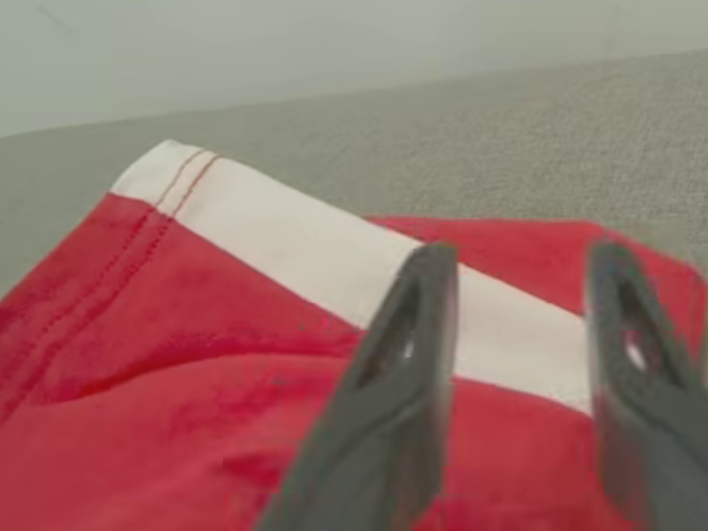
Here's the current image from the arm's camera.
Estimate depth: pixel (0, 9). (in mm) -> 732 millimeters
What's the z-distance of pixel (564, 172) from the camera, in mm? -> 257 millimeters
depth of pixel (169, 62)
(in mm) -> 693 millimeters
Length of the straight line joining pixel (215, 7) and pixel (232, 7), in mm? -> 14 millimeters
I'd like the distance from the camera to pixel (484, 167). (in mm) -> 270 millimeters
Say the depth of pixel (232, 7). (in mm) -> 627 millimeters
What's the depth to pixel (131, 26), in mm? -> 684 millimeters
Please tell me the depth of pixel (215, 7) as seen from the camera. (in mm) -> 633 millimeters
